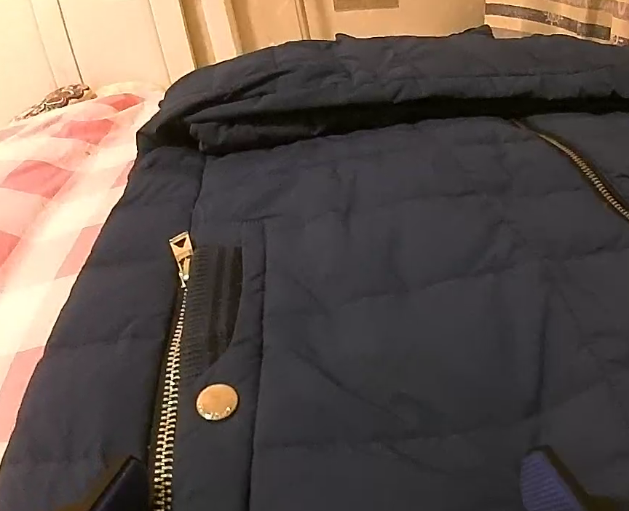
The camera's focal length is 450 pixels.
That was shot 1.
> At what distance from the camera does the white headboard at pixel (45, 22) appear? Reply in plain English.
Depth: 96.0 cm.
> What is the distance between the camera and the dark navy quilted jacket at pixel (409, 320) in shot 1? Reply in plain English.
The depth is 13.2 cm.
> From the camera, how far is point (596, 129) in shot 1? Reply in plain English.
Around 24.0 cm.
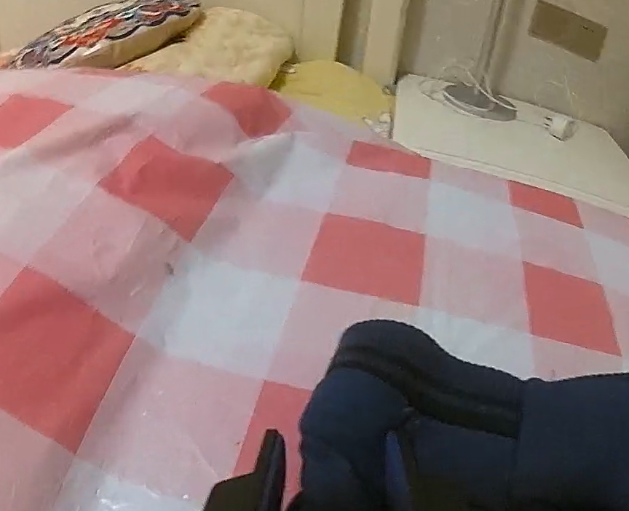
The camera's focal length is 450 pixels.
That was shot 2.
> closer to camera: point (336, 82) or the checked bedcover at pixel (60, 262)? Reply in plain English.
The checked bedcover at pixel (60, 262) is nearer the lens.
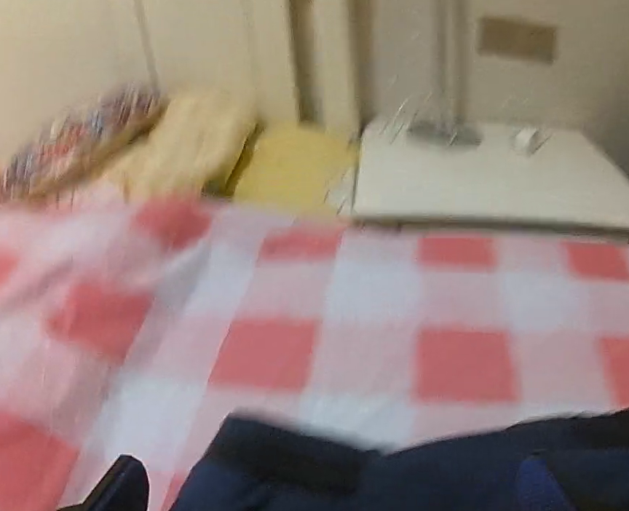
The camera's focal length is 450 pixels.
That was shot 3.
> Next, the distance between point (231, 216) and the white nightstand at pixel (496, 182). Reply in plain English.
Looks like 50.7 cm.
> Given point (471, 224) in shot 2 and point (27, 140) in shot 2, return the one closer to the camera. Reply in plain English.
Closer: point (27, 140) in shot 2
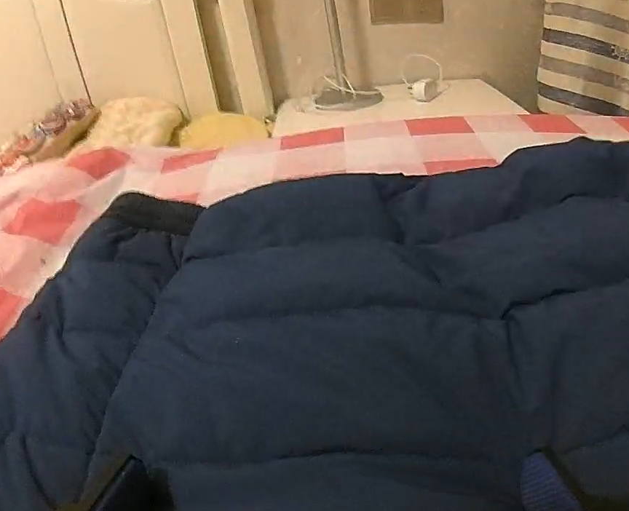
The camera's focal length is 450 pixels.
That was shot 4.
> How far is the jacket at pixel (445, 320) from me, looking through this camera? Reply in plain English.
I'd estimate 12.6 cm.
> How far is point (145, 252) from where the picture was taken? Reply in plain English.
The depth is 20.2 cm.
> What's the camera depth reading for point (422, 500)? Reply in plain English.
Close to 8.7 cm.
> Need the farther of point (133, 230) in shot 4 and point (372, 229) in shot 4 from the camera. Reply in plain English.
point (133, 230) in shot 4
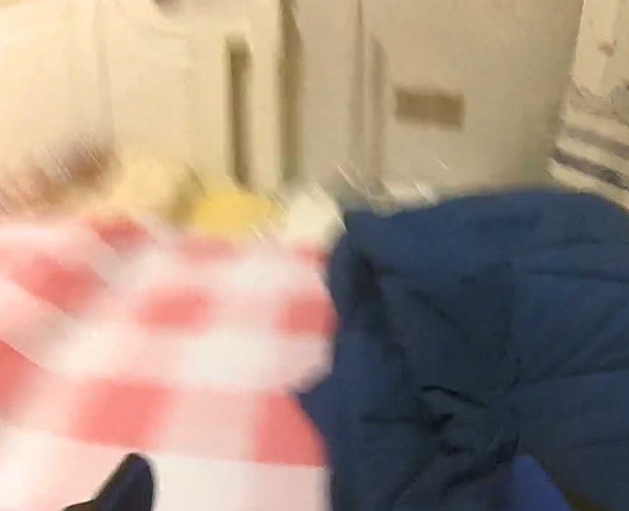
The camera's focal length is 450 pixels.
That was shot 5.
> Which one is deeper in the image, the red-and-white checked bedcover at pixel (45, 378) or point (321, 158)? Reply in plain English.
Point (321, 158) is further away.
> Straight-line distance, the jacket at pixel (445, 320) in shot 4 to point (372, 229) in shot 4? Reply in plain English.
Somewhere around 5.9 cm.
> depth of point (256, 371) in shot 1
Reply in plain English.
Somewhere near 13.0 cm.
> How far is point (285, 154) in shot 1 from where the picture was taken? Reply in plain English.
It's roughly 26.3 cm from the lens.
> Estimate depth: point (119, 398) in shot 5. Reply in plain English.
That's 24.9 cm.
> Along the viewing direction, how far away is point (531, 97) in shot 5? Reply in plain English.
It's 101.7 cm away.
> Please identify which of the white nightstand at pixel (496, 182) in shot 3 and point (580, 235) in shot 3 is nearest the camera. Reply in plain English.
Point (580, 235) in shot 3 is nearer the lens.
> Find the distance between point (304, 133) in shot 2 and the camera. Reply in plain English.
Looks like 30.4 cm.
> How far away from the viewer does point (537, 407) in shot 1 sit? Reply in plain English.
The camera is 9.8 cm from point (537, 407) in shot 1.
